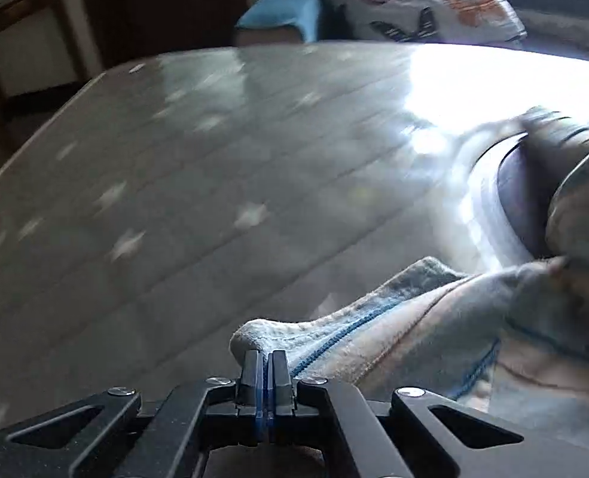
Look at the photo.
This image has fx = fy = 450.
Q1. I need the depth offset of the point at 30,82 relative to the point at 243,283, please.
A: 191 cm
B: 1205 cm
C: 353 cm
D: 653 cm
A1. A: 191 cm

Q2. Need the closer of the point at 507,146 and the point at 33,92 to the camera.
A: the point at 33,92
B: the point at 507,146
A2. B: the point at 507,146

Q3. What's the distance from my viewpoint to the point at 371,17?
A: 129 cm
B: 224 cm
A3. A: 129 cm

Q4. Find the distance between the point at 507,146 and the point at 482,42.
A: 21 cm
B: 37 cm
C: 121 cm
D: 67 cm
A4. C: 121 cm

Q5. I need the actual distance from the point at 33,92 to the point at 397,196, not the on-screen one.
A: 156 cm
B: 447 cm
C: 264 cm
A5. C: 264 cm

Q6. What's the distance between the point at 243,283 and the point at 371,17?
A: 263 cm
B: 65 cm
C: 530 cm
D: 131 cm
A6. D: 131 cm

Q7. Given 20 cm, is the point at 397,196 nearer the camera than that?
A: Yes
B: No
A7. B: No

